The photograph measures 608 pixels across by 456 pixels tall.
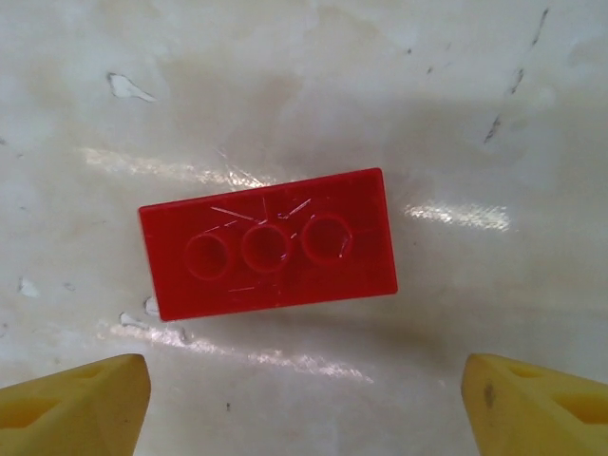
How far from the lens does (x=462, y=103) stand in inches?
4.24

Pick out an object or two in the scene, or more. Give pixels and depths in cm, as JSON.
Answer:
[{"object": "table", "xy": [475, 95], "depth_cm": 10.7}, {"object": "red lego", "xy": [268, 243], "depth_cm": 9.6}]

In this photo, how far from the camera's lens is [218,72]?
0.114m

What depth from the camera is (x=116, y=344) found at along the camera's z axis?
0.425 feet

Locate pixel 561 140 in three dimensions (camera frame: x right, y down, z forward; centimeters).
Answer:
(7.4, -2.6, 10.6)

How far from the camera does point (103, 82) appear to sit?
11.8 centimetres

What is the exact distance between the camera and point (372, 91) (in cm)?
11.0

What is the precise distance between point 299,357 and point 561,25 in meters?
0.124

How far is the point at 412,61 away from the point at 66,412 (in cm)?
11.7

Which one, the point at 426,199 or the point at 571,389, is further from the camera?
the point at 426,199

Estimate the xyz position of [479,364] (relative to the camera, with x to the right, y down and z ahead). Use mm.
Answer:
(41, 31, 86)

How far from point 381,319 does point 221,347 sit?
0.176 feet

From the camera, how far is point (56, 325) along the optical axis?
0.131 metres

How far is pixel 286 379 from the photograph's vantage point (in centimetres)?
12.4

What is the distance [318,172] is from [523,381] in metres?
0.074

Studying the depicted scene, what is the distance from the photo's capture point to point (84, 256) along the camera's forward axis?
0.127 meters

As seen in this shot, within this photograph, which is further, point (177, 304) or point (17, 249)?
point (17, 249)

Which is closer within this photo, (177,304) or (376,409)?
(177,304)
